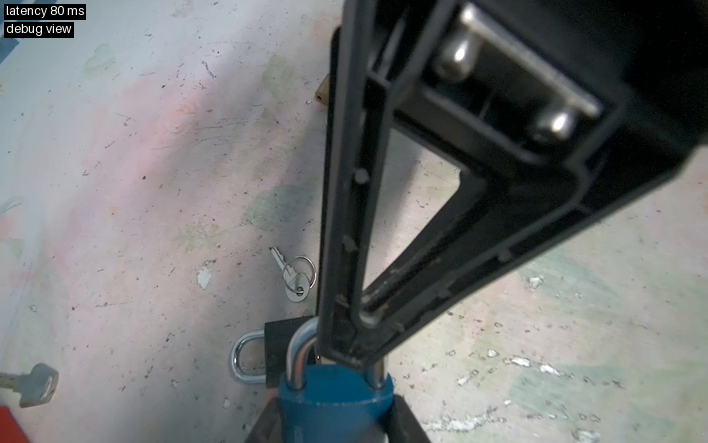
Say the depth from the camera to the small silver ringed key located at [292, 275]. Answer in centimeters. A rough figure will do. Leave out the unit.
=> 16
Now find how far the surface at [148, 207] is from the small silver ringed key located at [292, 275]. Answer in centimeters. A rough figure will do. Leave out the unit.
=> 13
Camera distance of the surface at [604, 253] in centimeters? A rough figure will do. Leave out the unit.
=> 15
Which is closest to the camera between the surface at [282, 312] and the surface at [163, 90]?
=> surface at [282, 312]
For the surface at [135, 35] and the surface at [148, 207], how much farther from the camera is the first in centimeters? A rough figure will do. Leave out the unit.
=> 10
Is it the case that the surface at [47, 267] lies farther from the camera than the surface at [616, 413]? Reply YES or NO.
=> YES
